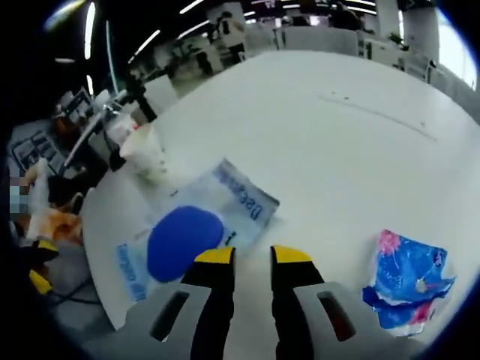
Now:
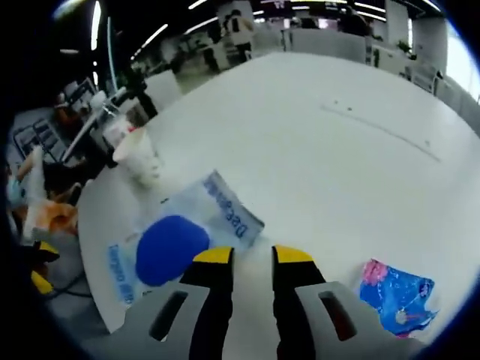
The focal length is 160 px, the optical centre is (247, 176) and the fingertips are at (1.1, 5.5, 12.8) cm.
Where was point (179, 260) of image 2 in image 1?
[192, 252]
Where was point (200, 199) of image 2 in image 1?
[211, 188]
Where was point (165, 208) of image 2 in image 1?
[175, 201]
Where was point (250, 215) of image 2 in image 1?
[264, 195]
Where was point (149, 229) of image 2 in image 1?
[160, 223]
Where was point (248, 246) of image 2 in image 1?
[264, 226]
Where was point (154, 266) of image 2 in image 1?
[167, 261]
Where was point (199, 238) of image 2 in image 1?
[212, 226]
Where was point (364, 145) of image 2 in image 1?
[363, 129]
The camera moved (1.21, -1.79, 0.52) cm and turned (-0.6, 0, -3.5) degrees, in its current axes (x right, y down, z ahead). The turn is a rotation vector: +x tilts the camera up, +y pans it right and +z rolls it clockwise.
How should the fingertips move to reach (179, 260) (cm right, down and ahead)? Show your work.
Same point in image 1: (192, 252)
Lens distortion: too large to triangulate
Depth ≈ 13.7 cm
Right of the camera ≈ -7.0 cm
Down from the camera ≈ 8.8 cm
From the fingertips = (right, down, depth) - fingertips = (-7.0, 8.8, 13.7) - (1.1, 5.5, 12.8) = (-8.1, 3.3, 0.9) cm
Between the fingers? no
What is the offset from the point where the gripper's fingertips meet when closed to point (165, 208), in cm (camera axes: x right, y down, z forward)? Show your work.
Same point in image 1: (175, 201)
Lens distortion: too large to triangulate
Depth ≈ 18.3 cm
Right of the camera ≈ -10.6 cm
Down from the camera ≈ 4.2 cm
From the fingertips = (right, down, depth) - fingertips = (-10.6, 4.2, 18.3) - (1.1, 5.5, 12.8) = (-11.7, -1.3, 5.5) cm
Between the fingers? no
